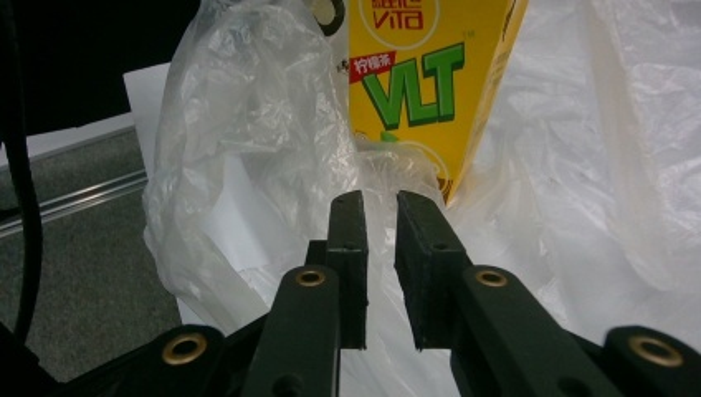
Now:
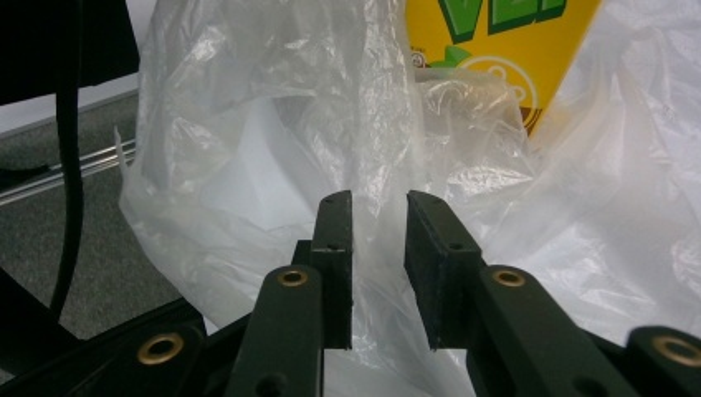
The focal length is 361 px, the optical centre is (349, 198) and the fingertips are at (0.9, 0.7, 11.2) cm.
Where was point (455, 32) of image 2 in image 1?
[386, 122]
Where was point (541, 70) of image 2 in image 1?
[447, 154]
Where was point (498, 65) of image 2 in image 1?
[418, 148]
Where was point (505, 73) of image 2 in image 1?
[423, 154]
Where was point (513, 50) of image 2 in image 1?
[426, 139]
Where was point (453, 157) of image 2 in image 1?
[388, 208]
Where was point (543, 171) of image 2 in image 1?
[456, 225]
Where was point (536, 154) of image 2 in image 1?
[451, 211]
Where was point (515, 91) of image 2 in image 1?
[432, 166]
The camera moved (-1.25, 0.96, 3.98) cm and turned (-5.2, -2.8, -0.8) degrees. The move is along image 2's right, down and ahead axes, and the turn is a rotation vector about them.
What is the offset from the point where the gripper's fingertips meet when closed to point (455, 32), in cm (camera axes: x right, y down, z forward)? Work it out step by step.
Match in image 1: (386, 122)
Lens distortion: small
Corrected for the turn = (386, 122) rotated by (5.2, 2.8, 0.8) degrees = (406, 87)
Shift in y = 87 - 32 = 55 px
Pixels from centre = 87 - 198 = -111 px
Depth = (focal length × move down - pixels from centre × move ahead) / shift = (361 × 0.96 - (-111) × 3.98) / 55 = (346.56 - (-441.78)) / 55 = 788.34 / 55 = 14.3 cm
Right of the camera = (x - centre x) × depth / focal length = (455 - 349) × 14.3 / 361 = 4.2 cm
Down from the camera = (y - centre y) × depth / focal length = (32 - 198) × 14.3 / 361 = -6.6 cm
From the fingertips = (right, down, depth) - fingertips = (4.2, -6.6, 14.3) - (0.9, 0.7, 11.2) = (3.3, -7.3, 3.1) cm
Would closing now pinch that exact spot? no
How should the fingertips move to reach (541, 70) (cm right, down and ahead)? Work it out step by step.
Match in image 1: (447, 154)
Lens distortion: small
Corrected for the turn = (447, 154) rotated by (5.2, 2.8, 0.8) degrees = (469, 121)
Shift in x = 469 - 541 = -72 px
Pixels from centre = 469 - 349 = 120 px
Depth = (focal length × move right - pixels from centre × move ahead) / shift = (361 × (-1.25) - 120 × 3.98) / (-72) = (-451.25 - 477.6) / (-72) = -928.85 / (-72) = 12.9 cm
Right of the camera = (x - centre x) × depth / focal length = (541 - 349) × 12.9 / 361 = 6.9 cm
Down from the camera = (y - centre y) × depth / focal length = (70 - 198) × 12.9 / 361 = -4.6 cm
From the fingertips = (right, down, depth) - fingertips = (6.9, -4.6, 12.9) - (0.9, 0.7, 11.2) = (6.0, -5.3, 1.7) cm
Would closing now pinch that exact spot? no
